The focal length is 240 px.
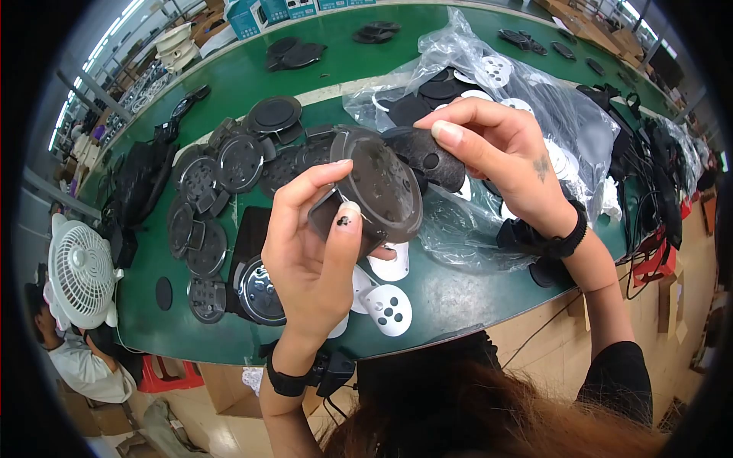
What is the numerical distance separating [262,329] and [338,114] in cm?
34.1

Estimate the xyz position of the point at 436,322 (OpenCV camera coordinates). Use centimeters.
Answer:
(7.1, 10.9, 26.0)

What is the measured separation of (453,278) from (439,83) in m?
0.324

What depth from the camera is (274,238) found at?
0.410 ft

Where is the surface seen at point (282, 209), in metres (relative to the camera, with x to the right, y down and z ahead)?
(-0.052, -0.012, 0.122)

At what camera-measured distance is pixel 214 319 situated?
27.1 centimetres

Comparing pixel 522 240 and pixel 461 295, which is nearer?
pixel 522 240

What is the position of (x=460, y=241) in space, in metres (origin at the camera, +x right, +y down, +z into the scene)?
(0.102, 0.013, 0.274)

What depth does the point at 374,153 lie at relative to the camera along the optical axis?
6.32 inches

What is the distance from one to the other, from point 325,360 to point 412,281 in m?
0.140

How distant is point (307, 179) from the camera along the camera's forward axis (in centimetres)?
11.9

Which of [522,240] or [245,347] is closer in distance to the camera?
[522,240]

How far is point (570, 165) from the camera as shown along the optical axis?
0.251 meters

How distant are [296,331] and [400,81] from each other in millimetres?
395

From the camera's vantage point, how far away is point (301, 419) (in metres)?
0.232

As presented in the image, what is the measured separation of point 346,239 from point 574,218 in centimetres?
18.8

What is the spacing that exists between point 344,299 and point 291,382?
0.145m

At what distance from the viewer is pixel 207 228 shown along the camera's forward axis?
299 millimetres

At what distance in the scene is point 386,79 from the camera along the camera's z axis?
13.90 inches

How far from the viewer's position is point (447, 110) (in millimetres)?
131
